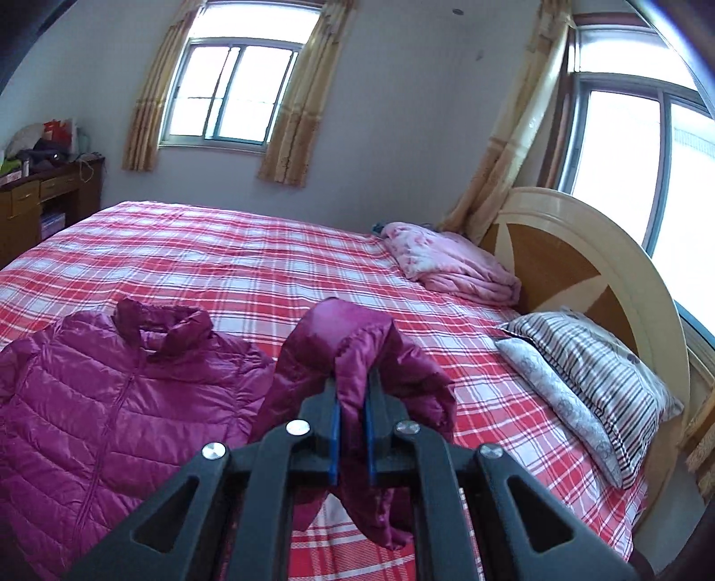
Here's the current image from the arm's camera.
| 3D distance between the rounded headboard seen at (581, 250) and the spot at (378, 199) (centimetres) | 164.2 |
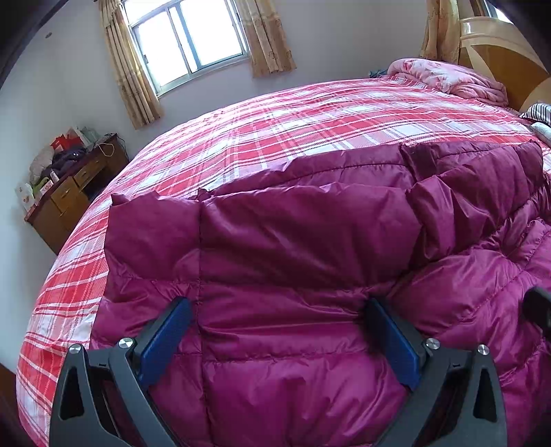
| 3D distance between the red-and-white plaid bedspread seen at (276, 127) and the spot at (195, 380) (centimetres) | 42.9 |
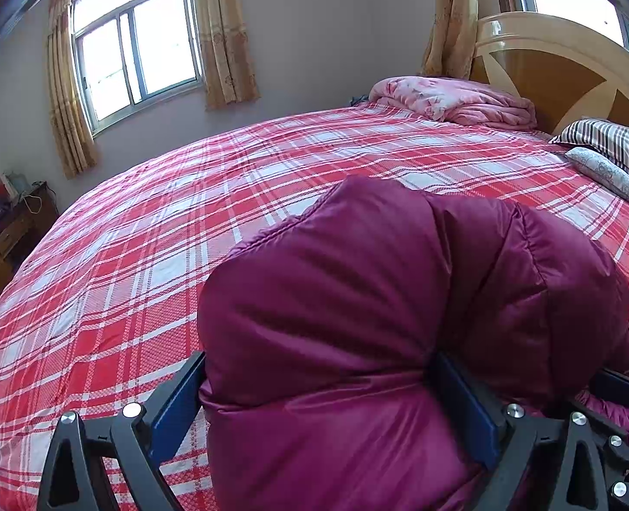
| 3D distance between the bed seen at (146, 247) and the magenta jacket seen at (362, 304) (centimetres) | 30.3 |
